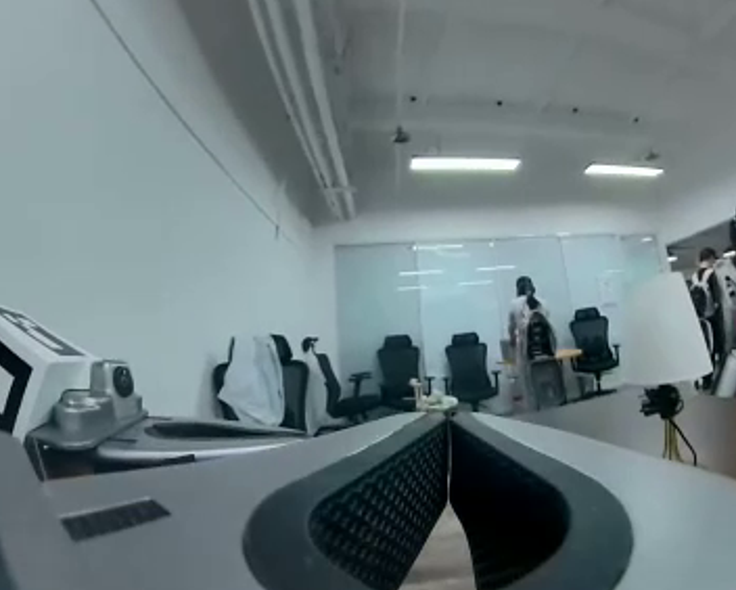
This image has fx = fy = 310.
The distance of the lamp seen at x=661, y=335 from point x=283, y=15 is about 2.10 meters.
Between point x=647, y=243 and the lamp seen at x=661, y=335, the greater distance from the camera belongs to point x=647, y=243.
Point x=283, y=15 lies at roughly 1.37 meters from the camera.
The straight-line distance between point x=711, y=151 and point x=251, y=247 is 5.85 meters.
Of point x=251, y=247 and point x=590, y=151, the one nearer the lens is point x=251, y=247.
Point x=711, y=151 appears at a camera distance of 2.46 meters.
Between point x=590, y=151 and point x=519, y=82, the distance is 1.92 meters.
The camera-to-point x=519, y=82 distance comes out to 2.71 meters.
